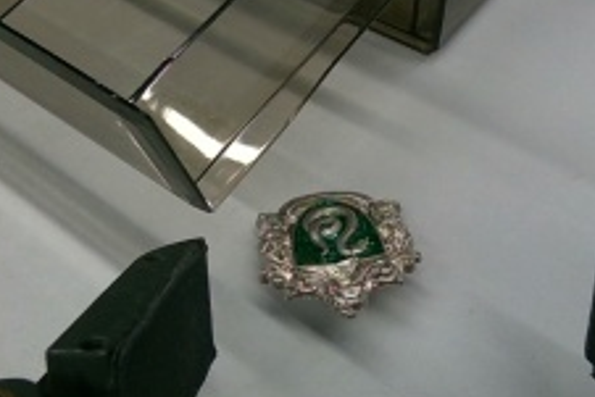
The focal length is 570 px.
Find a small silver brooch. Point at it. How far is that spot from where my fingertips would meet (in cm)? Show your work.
Where the fingertips would meet: pixel (397, 269), depth ≈ 11.2 cm
Small silver brooch: pixel (338, 253), depth ≈ 11.9 cm
Ahead = object depth - fingertip depth = 11.9 - 11.2 = 0.7 cm
Right of the fingertips ≈ -1.2 cm
Down from the fingertips ≈ -0.3 cm
Straight-line distance = sqrt(ahead^2 + right^2 + down^2) = sqrt(0.7^2 + (-1.2)^2 + (-0.3)^2) = 1.4 cm
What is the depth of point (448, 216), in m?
0.14
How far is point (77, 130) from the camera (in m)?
0.14
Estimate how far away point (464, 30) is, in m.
0.17
